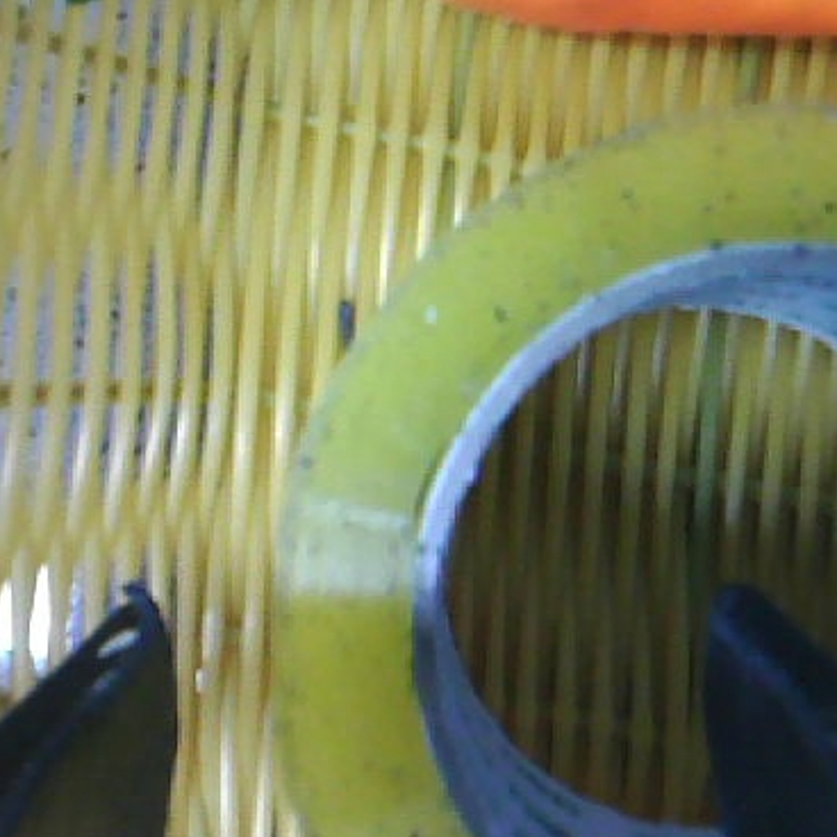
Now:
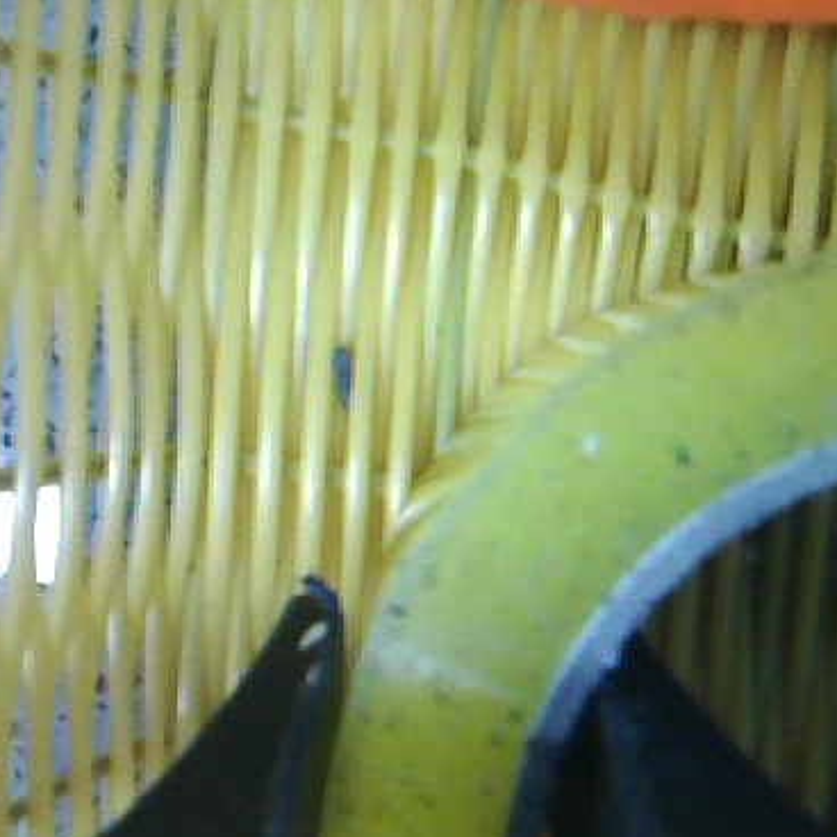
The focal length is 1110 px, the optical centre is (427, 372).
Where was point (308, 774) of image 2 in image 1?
on the gripper
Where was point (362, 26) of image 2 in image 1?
[364, 45]
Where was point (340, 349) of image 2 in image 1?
[344, 302]
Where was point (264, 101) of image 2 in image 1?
[286, 103]
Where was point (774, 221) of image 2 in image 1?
hidden
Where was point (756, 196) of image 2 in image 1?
hidden
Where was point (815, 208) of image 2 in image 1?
hidden
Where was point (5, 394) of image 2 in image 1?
[82, 319]
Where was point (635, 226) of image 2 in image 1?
hidden
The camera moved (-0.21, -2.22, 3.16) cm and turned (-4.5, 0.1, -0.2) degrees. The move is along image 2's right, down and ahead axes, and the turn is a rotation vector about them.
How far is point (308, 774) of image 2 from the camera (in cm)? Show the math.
Same point in image 1: it moves with the camera, so can't triangulate
Depth ≈ 8.8 cm
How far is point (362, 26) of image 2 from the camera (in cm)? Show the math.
Same point in image 1: (364, 45)
Lens distortion: small
Corrected for the turn = (364, 45) rotated by (4.5, -0.1, 0.2) degrees = (362, -52)
Disparity in y = -52 - 26 = -78 px
Pixels from centre = -52 - 372 = -424 px
Depth = (focal length × move down - pixels from centre × move ahead) / disparity = (1110 × (-2.22) - (-424) × 3.16) / (-78) = (-2464.2 - (-1339.84)) / (-78) = -1124.36 / (-78) = 14.4 cm
